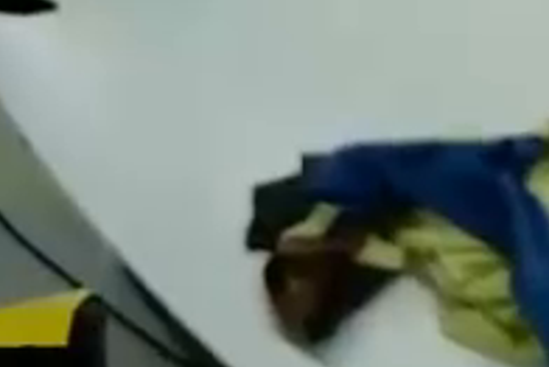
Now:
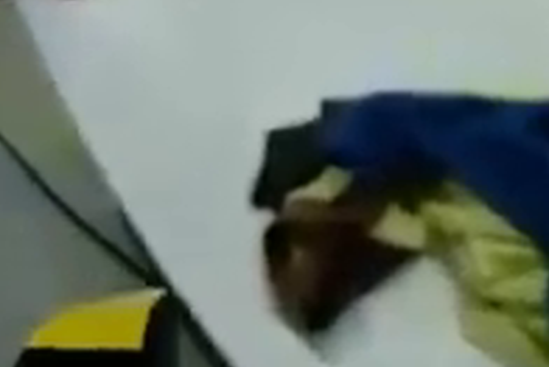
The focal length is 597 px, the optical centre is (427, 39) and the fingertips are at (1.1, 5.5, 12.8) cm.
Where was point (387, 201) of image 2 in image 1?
[367, 232]
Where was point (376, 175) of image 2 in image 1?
[357, 211]
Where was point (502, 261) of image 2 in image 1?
[470, 267]
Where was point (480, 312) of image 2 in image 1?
[456, 312]
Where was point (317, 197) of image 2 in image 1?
[308, 234]
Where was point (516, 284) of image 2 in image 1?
[484, 284]
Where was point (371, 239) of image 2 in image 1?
[357, 264]
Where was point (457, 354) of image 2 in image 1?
[440, 348]
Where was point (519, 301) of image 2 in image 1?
[488, 298]
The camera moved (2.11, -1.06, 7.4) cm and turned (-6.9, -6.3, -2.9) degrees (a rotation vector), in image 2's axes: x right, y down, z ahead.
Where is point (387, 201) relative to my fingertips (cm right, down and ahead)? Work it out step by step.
In image 1: (367, 232)
Lens distortion: too large to triangulate
Depth by eye ≈ 34.0 cm
Right of the camera ≈ -2.4 cm
Down from the camera ≈ 9.5 cm
Offset = (right, down, depth) − fingertips = (-2.4, 9.5, 34.0) − (1.1, 5.5, 12.8) = (-3.5, 4.0, 21.2) cm
Between the fingers? no
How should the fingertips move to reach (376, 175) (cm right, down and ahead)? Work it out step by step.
In image 1: (357, 211)
Lens distortion: too large to triangulate
Depth by eye ≈ 32.2 cm
Right of the camera ≈ -2.8 cm
Down from the camera ≈ 7.5 cm
Offset = (right, down, depth) − fingertips = (-2.8, 7.5, 32.2) − (1.1, 5.5, 12.8) = (-3.9, 2.0, 19.4) cm
Between the fingers? no
